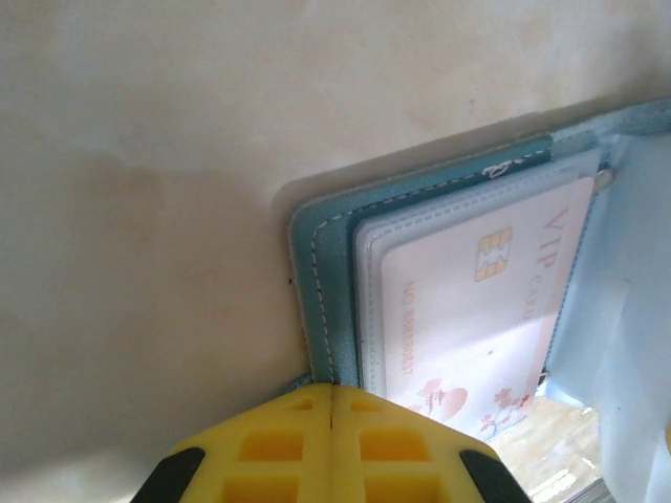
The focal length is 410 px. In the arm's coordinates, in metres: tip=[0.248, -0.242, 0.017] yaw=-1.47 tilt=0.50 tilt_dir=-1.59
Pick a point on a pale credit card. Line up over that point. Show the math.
Pale credit card: at (474, 290)
Spot straight below the gripper: (323, 393)
Offset right in the picture ≈ 0.032 m
Offset up in the picture ≈ 0.026 m
Picture right, in the arm's axes = (cos(yaw), sin(yaw)) = (cos(-1.47), sin(-1.47)) = (0.101, -0.995)
Picture up, in the arm's axes = (-sin(yaw), cos(yaw)) = (0.995, 0.101)
Move = offset right × picture right + offset up × picture up = 0.032 × (0.101, -0.995) + 0.026 × (0.995, 0.101) = (0.029, -0.029) m
New position = tip + move = (0.248, -0.242) + (0.029, -0.029) = (0.277, -0.271) m
Length of the move = √(0.029² + (-0.029)²) = 0.041 m
Already lined up (within 0.02 m)? 0.041 ≥ 0.02, so no
